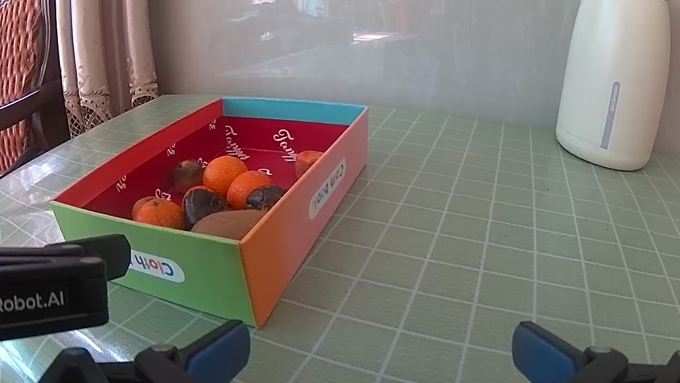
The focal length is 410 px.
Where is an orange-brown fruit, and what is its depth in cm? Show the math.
Pixel: (248, 181)
Edges: (228, 204), (262, 172)
Span in pixels = √((262 − 228)² + (204 − 172)²) = 47 px
Physical span ≈ 3.4 cm
Depth = focal length × physical span ÷ span in pixels = 410 × 3.4 ÷ 47 = 29.7 cm
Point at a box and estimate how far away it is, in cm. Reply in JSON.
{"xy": [214, 275], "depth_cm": 19.3}
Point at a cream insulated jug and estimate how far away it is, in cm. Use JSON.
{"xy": [614, 88], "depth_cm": 37.1}
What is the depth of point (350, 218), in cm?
31.6
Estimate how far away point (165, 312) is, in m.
0.214
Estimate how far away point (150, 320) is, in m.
0.206
